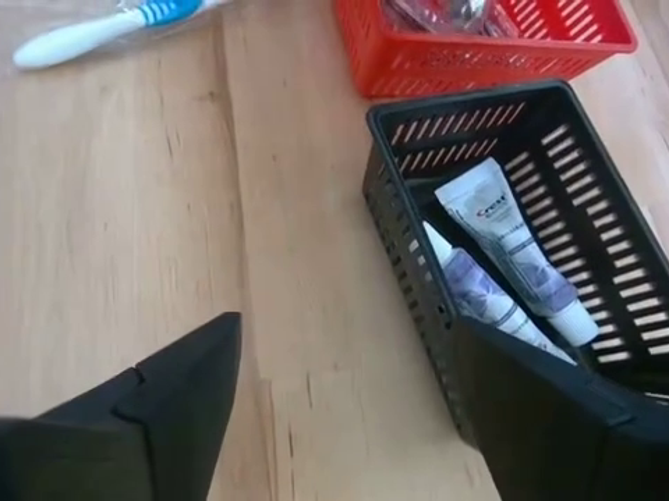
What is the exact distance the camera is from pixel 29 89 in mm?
197

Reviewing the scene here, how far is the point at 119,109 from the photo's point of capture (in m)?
0.21

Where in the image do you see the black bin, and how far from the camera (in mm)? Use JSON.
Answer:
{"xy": [407, 244], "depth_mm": 188}

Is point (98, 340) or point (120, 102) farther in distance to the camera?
point (120, 102)

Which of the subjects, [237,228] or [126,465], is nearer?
[126,465]

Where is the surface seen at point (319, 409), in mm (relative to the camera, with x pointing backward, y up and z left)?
(-189, -67, 6)

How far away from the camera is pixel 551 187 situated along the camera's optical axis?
23.5 centimetres

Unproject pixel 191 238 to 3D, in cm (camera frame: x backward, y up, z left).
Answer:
(-19.7, 0.5, 6.3)

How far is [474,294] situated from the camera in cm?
20.1

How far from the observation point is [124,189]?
0.639 feet

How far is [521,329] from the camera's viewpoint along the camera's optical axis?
205 mm

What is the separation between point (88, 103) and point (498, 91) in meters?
0.19

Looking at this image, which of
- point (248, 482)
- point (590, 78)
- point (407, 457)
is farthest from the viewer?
point (590, 78)

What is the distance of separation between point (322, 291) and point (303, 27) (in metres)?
0.15

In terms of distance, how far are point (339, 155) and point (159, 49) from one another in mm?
105

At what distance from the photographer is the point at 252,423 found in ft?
0.59

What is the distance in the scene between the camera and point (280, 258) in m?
0.21

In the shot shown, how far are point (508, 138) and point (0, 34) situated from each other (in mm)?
253
